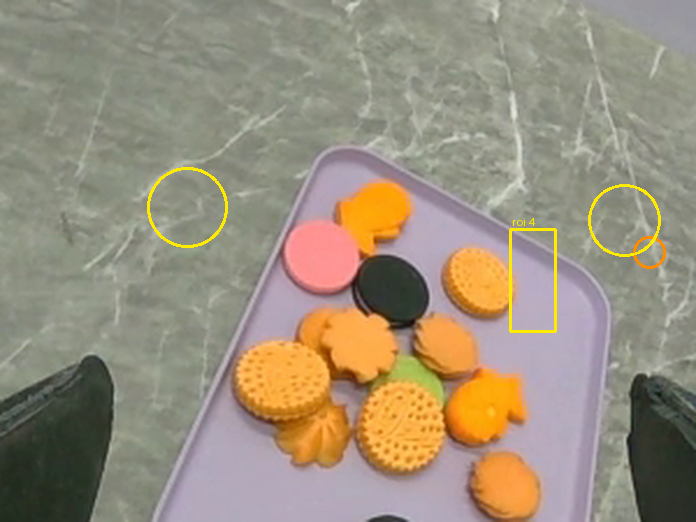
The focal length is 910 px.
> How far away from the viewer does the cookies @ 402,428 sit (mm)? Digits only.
475
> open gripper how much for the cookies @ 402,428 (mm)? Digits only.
48
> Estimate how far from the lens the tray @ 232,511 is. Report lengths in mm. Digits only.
428
